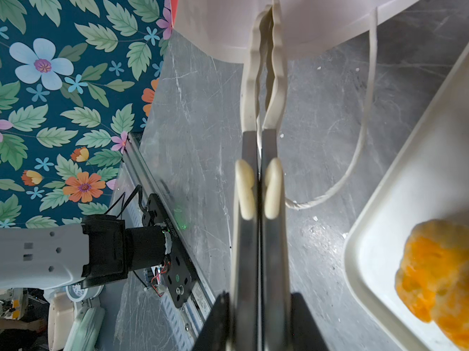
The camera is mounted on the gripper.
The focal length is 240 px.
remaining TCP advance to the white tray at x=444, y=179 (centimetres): 8
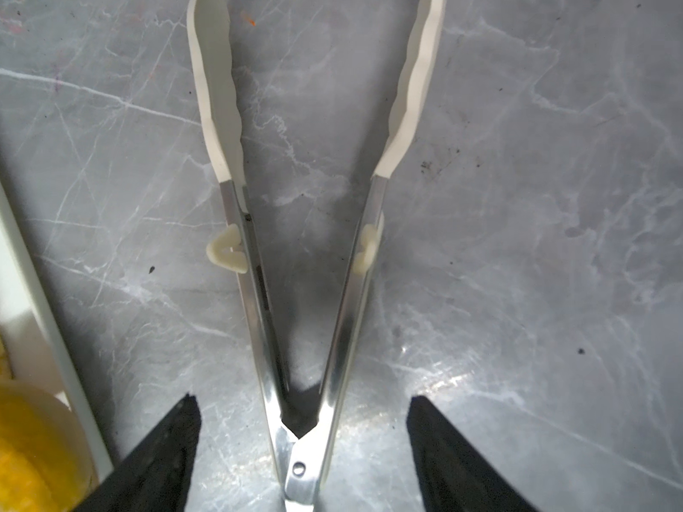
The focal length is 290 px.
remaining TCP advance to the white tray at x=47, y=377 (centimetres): 5
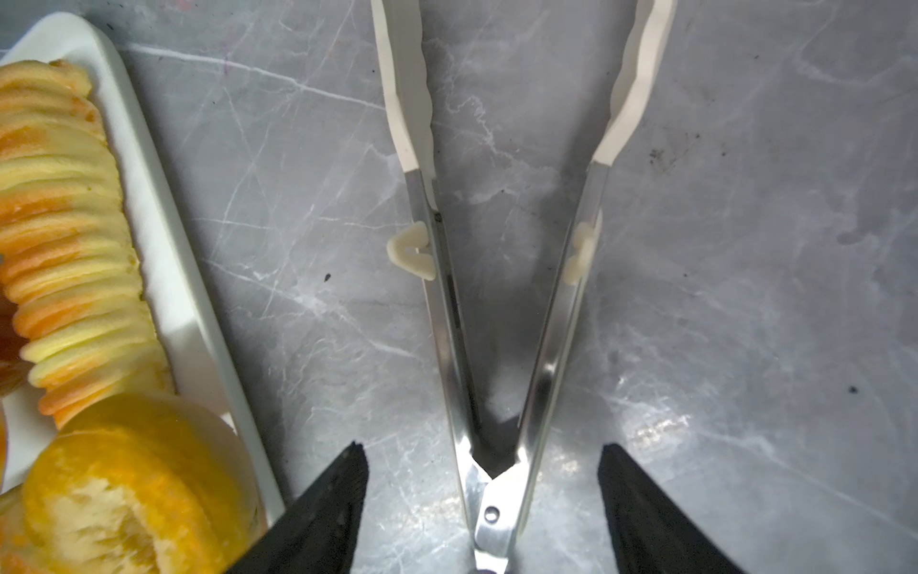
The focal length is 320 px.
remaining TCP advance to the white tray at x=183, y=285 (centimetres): 8
